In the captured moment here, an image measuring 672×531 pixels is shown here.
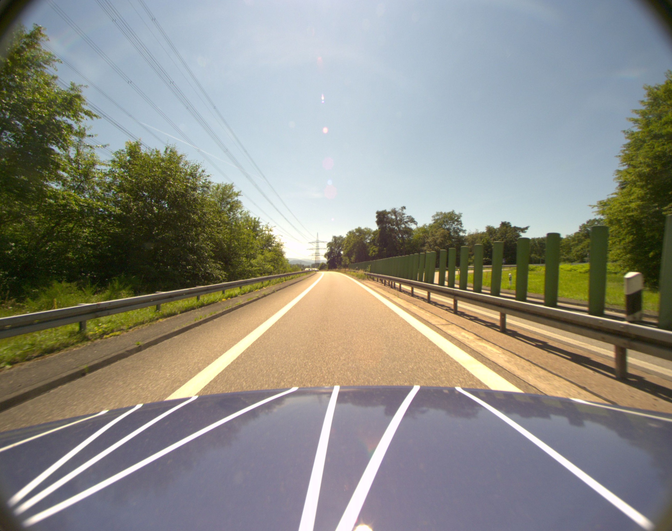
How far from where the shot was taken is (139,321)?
614 cm

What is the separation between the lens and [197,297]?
8.16 meters

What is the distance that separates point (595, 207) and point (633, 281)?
8.39 metres

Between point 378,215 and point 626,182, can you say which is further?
point 378,215

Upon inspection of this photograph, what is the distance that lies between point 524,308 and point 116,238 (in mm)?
21993

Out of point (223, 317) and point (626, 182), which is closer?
point (223, 317)

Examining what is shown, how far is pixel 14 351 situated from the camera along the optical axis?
4003mm

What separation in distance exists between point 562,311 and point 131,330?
1414cm

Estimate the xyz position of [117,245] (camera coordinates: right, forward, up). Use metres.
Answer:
(-12.55, 13.48, 1.31)

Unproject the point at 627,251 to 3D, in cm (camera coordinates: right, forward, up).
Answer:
(2117, 1720, 118)

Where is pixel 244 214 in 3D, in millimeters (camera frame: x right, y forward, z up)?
(-8829, 22390, 5053)

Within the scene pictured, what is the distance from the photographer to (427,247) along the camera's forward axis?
58.5 metres

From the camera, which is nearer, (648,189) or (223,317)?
(223,317)

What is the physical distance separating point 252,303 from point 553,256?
396 inches

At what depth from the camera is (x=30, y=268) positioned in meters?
10.2

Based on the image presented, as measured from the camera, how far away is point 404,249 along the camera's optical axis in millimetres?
61564

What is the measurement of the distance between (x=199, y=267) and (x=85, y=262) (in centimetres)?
597

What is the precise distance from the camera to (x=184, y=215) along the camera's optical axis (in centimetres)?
1332

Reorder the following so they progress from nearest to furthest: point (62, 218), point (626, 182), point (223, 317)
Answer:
point (223, 317) < point (62, 218) < point (626, 182)

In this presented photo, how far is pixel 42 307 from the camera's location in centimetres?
751

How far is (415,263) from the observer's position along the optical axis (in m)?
10.5

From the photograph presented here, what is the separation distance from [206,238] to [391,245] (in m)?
46.5

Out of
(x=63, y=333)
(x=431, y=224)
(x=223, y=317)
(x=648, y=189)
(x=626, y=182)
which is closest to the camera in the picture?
(x=63, y=333)
